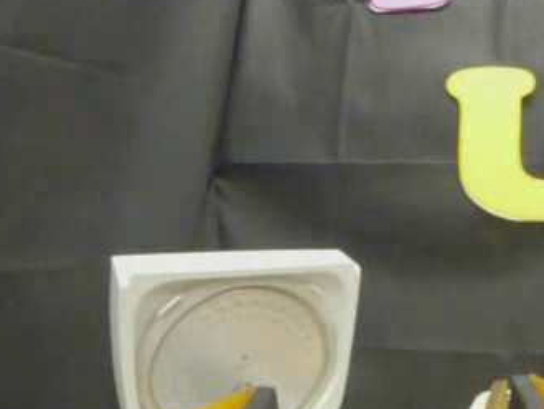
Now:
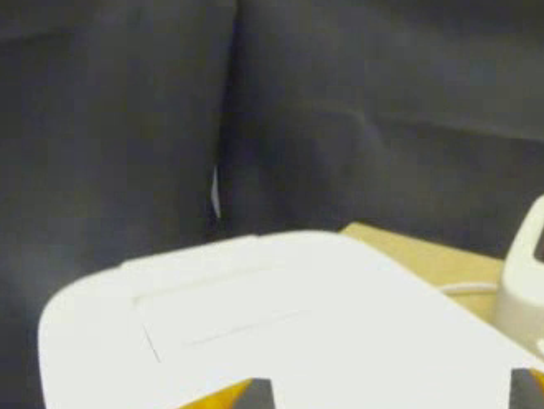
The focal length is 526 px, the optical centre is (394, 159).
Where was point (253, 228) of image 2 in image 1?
out of view
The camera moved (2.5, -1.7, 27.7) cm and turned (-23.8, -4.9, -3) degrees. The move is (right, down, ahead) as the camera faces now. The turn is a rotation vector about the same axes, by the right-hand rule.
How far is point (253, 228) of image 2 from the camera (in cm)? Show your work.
In image 1: out of view, so can't triangulate
Estimated depth ≈ 100.4 cm
